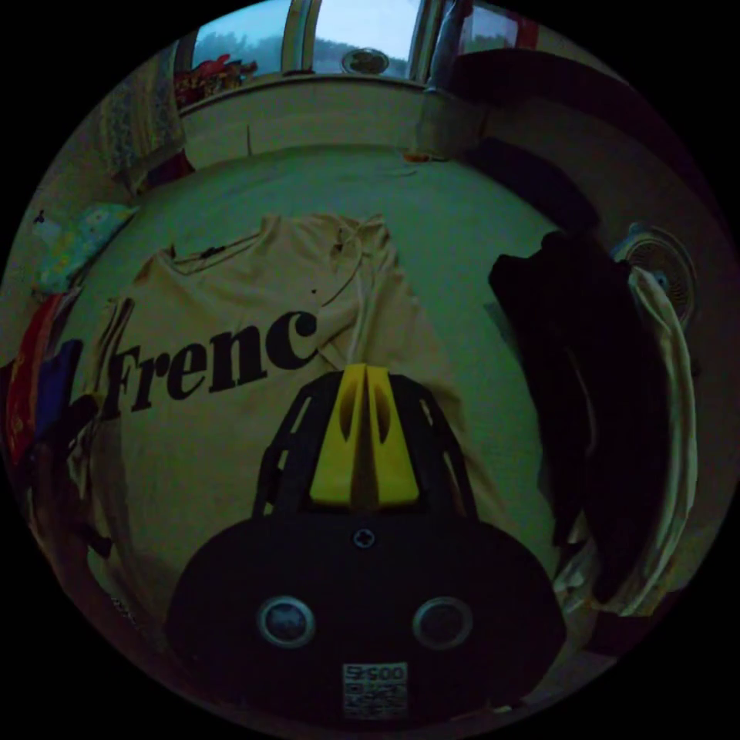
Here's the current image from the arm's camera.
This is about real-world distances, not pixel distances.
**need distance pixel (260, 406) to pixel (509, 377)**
Estimated: 33.2 cm.

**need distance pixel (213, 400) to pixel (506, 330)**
Estimated: 44.1 cm.

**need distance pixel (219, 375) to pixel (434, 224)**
Estimated: 54.5 cm.

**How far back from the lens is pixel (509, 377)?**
Roughly 27.0 cm from the viewpoint.

